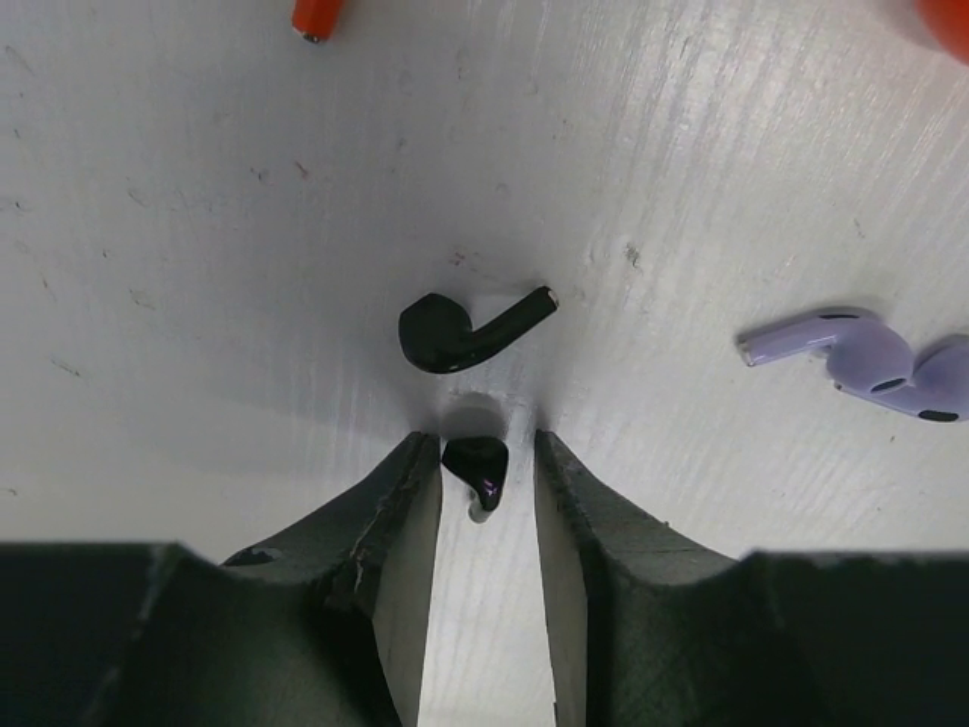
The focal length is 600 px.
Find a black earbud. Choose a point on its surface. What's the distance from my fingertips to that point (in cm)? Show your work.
Where the fingertips would meet: pixel (485, 441), depth ≈ 14.9 cm
Black earbud: pixel (439, 341), depth ≈ 12.0 cm
Forward = object depth - fingertip depth = 12.0 - 14.9 = -2.9 cm
Right of the fingertips ≈ -0.9 cm
Down from the fingertips ≈ -2.4 cm
Total distance = √(forward² + right² + down²) = √((-2.9)² + (-0.9)² + (-2.4)²) = 3.9 cm
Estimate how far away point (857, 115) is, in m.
0.102
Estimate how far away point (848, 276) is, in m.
0.121
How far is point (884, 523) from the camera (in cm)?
17.0
